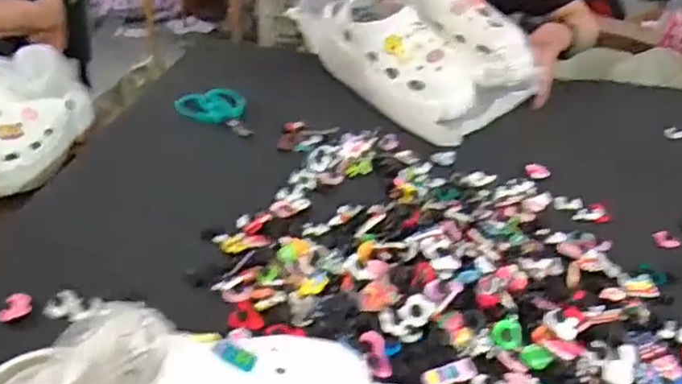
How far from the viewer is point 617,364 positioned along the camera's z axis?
1.647 feet

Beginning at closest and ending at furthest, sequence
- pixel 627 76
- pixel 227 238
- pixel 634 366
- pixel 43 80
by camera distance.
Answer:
pixel 634 366, pixel 227 238, pixel 43 80, pixel 627 76

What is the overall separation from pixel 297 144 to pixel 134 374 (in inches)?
19.49

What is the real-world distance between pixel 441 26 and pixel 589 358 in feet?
1.740

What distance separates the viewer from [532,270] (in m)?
0.611

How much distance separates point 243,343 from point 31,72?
0.676 meters

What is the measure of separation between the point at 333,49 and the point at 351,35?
1.45 inches

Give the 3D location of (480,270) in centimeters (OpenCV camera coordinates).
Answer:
(12.6, 7.2, 57.2)

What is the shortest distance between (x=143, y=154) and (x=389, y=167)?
316mm

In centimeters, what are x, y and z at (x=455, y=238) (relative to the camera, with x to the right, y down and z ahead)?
(11.1, 4.5, 61.6)

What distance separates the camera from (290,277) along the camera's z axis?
1.957 ft

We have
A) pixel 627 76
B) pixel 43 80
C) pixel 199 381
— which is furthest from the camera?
pixel 627 76

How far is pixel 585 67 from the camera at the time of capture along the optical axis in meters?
1.399

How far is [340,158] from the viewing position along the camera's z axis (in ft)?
2.509

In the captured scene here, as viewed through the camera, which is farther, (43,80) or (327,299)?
(43,80)

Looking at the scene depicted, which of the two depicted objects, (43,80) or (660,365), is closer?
(660,365)

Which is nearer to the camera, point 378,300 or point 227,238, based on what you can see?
point 378,300

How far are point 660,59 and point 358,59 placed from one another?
0.939 m

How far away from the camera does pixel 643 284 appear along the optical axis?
0.584 m

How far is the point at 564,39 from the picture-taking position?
97.5 centimetres

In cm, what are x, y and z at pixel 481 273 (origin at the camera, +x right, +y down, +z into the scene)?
(12.7, 7.4, 57.1)

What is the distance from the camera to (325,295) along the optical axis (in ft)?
1.879

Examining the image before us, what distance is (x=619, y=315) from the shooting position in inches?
21.13
